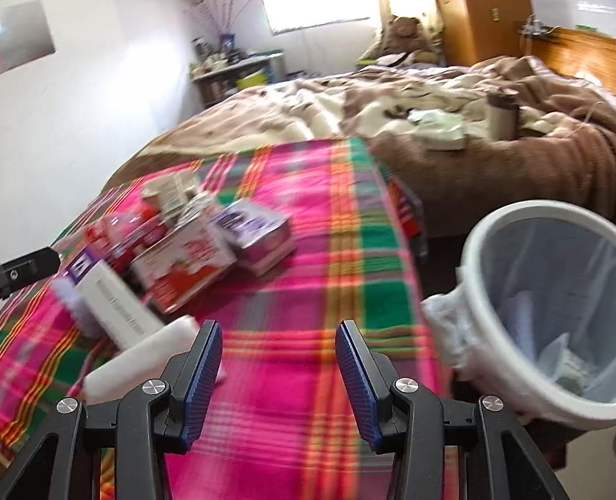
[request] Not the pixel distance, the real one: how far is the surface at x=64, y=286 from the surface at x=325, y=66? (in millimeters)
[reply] Taking depth into account, the surface at x=64, y=286 and the surface at x=325, y=66 are 2729 mm apart.
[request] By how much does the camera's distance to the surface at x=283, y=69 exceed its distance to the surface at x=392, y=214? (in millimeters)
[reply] Along the viewing axis, the surface at x=283, y=69 lies beyond the surface at x=392, y=214 by 2044 mm.
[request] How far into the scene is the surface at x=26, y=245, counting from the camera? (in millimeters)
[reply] The picture puts the surface at x=26, y=245 at a depth of 900 mm.
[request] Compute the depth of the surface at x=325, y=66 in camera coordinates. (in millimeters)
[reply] The estimated depth of the surface at x=325, y=66 from the camera is 2352 mm.
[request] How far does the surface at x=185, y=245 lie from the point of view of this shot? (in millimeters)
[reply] From where the picture was taken, the surface at x=185, y=245 is about 228 mm away.
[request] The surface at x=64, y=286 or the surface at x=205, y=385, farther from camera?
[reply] Of the two, the surface at x=64, y=286 and the surface at x=205, y=385, the farther is the surface at x=64, y=286.
